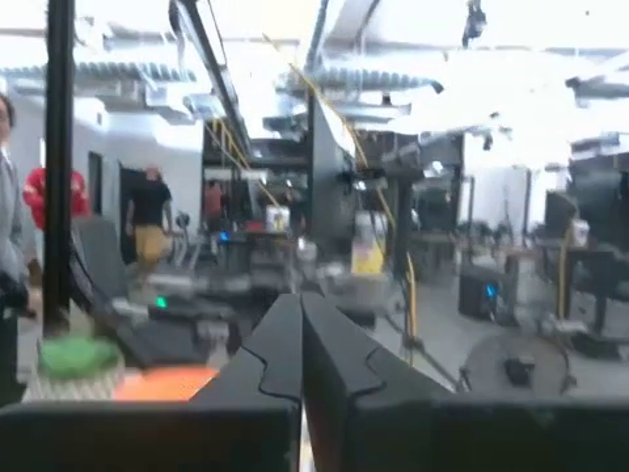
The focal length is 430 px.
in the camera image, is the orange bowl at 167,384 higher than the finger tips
No

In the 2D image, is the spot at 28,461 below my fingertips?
Yes

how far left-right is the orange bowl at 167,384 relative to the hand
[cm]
Left: 9.5 centimeters

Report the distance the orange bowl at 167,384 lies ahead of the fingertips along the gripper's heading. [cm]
About 22.5 centimeters

